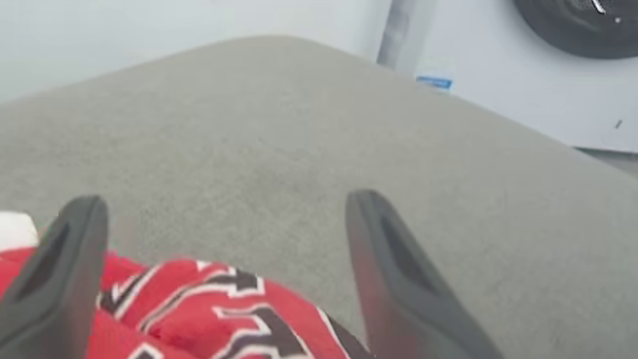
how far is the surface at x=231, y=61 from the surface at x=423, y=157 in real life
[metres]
0.165
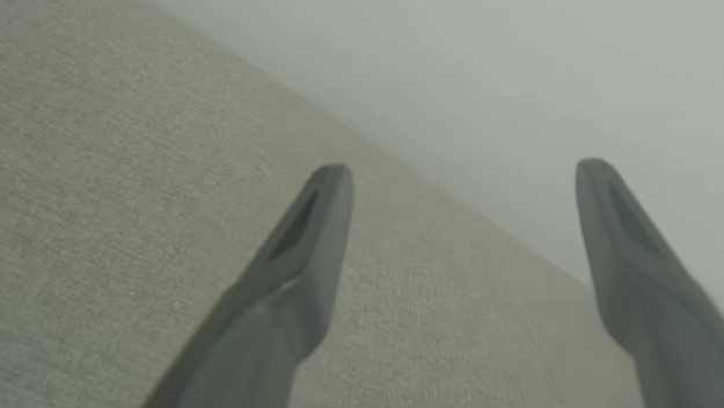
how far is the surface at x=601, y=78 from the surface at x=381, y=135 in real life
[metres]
0.270
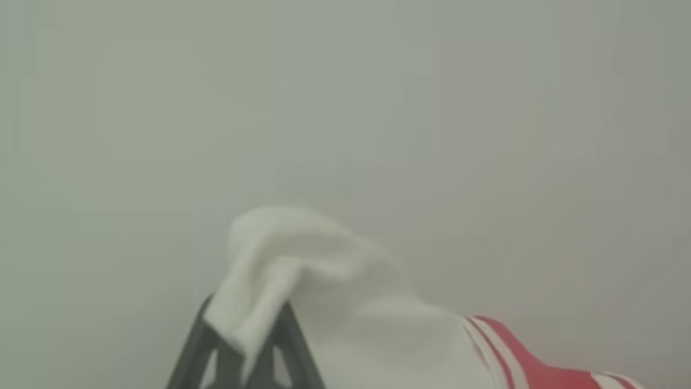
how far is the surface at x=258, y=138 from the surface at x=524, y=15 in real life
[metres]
0.143
